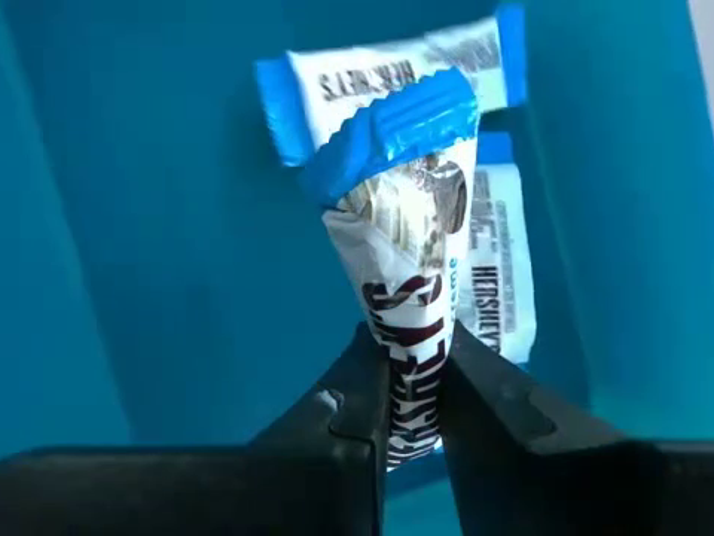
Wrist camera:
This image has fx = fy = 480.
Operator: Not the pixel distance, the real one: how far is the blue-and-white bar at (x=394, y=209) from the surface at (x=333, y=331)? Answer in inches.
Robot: About 4.1 in, straight-line.
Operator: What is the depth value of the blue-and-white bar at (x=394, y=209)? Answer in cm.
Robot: The blue-and-white bar at (x=394, y=209) sits about 7.2 cm away.
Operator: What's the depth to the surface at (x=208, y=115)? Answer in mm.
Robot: The camera is 161 mm from the surface at (x=208, y=115).
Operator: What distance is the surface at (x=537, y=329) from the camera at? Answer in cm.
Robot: Looks like 17.9 cm.
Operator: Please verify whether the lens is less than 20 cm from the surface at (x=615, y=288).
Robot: yes
